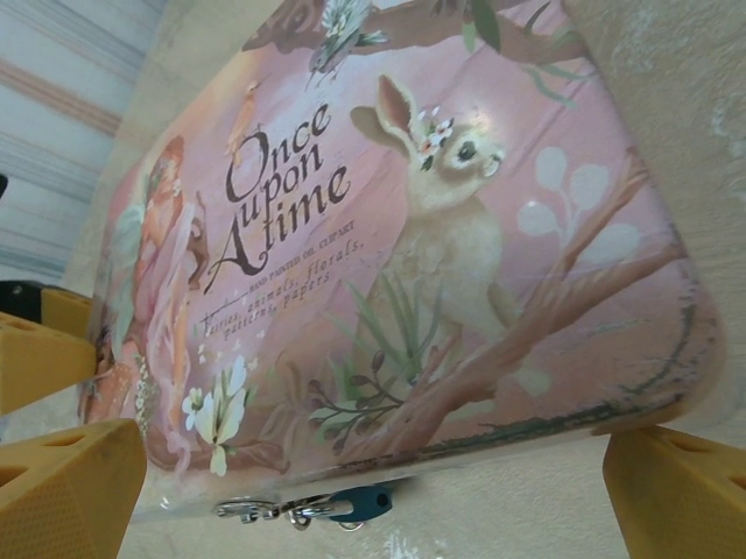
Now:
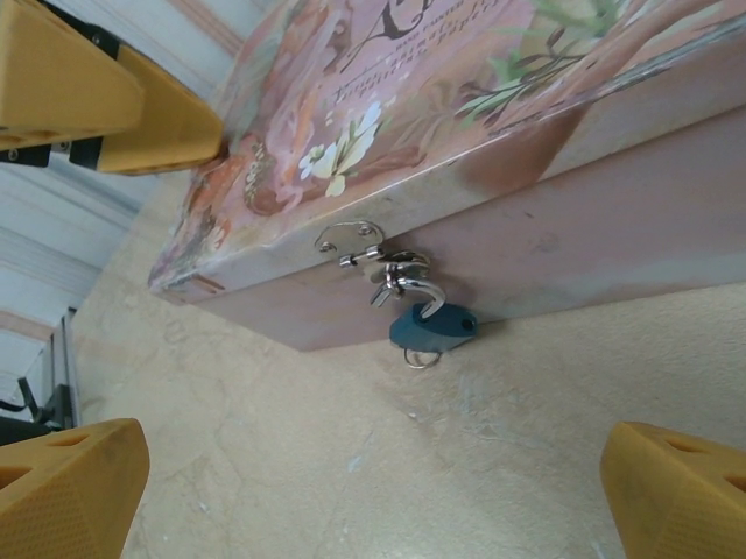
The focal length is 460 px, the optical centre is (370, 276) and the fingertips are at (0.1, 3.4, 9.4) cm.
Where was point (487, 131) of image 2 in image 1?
[336, 459]
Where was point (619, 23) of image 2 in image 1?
[424, 376]
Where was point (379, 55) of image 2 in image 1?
[236, 289]
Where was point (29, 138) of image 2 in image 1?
out of view
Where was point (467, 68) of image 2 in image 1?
[312, 359]
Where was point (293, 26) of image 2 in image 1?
[152, 203]
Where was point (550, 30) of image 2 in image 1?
[373, 350]
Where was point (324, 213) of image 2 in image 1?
[212, 495]
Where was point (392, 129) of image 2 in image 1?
[258, 407]
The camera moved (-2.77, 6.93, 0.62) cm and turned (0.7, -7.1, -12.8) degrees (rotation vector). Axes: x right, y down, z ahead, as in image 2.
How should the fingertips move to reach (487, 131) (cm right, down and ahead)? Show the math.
In image 1: (336, 459)
Lens distortion: small
With the camera's turn undone = (336, 459) rotated by (-0.7, 7.1, 12.8) degrees = (352, 458)
Disparity in y = 458 − 131 = 327 px
Pixels from centre = 458 − 276 = 182 px
Depth = (focal length × move down − pixels from centre × move ahead) / disparity = (460 × 6.93 − 182 × 0.62) / 327 = (3187.8 − 112.84) / 327 = 3074.96 / 327 = 9.4 cm
Right of the camera = (x − centre x) × depth / focal length = (487 − 370) × 9.4 / 460 = 2.4 cm
Down from the camera = (y − centre y) × depth / focal length = (131 − 276) × 9.4 / 460 = -3.0 cm
Offset = (right, down, depth) − fingertips = (2.4, -3.0, 9.4) − (0.1, 3.4, 9.4) = (2.3, -6.4, 0.0) cm
Between the fingers? no
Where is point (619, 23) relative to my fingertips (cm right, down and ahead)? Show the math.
In image 1: (424, 376)
Lens distortion: small
With the camera's turn undone = (424, 376) rotated by (-0.7, 7.1, 12.8) degrees = (458, 400)
Disparity in y = 400 − 23 = 377 px
Pixels from centre = 400 − 276 = 124 px
Depth = (focal length × move down − pixels from centre × move ahead) / disparity = (460 × 6.93 − 124 × 0.62) / 377 = (3187.8 − 76.88) / 377 = 3110.92 / 377 = 8.3 cm
Right of the camera = (x − centre x) × depth / focal length = (619 − 370) × 8.3 / 460 = 4.5 cm
Down from the camera = (y − centre y) × depth / focal length = (23 − 276) × 8.3 / 460 = -4.6 cm
Offset = (right, down, depth) − fingertips = (4.5, -4.6, 8.3) − (0.1, 3.4, 9.4) = (4.4, -8.0, -1.1) cm
Between the fingers? no
